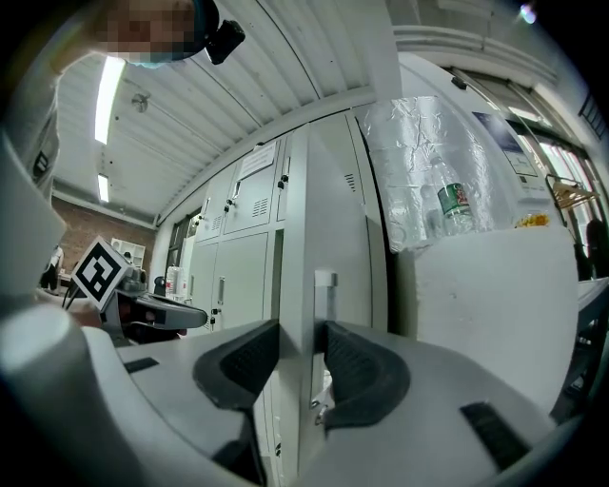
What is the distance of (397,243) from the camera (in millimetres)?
312

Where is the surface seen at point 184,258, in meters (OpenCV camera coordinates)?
(-2.212, 0.197, 2.179)

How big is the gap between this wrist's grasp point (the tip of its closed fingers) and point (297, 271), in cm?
3.5

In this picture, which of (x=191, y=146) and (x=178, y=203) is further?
(x=178, y=203)

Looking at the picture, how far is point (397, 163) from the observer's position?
0.35 m

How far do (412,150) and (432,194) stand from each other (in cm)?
16.8

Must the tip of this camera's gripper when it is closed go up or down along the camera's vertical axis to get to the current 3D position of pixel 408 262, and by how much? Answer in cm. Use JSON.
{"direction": "up", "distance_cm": 2.7}

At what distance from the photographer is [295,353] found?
3.74 inches

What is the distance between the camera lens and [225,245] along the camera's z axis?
52.9 centimetres

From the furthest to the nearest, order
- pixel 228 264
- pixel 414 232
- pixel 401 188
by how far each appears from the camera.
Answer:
1. pixel 228 264
2. pixel 401 188
3. pixel 414 232

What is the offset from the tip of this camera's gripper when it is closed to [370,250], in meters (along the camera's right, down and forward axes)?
(0.148, -0.046, 0.187)

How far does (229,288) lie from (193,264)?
1.188 feet

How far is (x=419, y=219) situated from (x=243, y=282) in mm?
540

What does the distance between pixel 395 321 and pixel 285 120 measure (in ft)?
5.65

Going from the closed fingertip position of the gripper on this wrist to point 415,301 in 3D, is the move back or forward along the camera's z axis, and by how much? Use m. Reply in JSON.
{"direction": "forward", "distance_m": 0.081}

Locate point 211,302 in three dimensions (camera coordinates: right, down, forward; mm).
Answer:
(-377, 225, 503)

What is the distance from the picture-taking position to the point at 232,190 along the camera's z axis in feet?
2.00

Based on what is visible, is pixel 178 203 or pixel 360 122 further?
pixel 178 203

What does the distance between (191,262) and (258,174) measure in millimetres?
580

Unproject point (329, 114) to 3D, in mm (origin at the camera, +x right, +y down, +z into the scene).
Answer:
(230, -1235, 1043)

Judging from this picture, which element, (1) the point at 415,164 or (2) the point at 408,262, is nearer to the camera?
(2) the point at 408,262

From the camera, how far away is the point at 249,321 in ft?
1.30

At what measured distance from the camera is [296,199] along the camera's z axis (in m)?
0.12

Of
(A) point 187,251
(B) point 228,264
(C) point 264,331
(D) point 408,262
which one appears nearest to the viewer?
(C) point 264,331

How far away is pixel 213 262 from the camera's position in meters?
0.55

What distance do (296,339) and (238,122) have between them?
6.546 feet

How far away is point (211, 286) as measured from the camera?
0.52m
